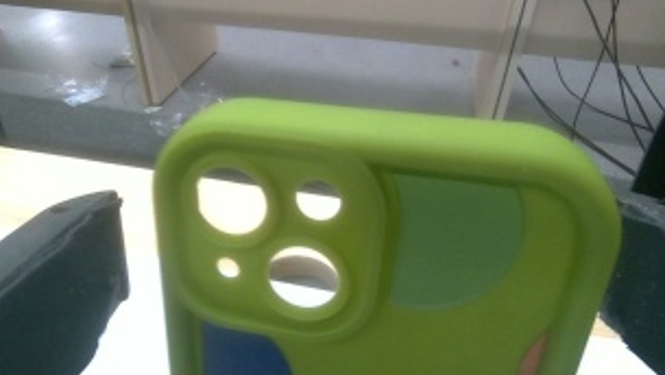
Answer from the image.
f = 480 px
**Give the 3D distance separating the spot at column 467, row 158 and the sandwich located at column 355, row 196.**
I can't see the sandwich here.

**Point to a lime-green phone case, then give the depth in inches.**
column 461, row 349, 3.4 in

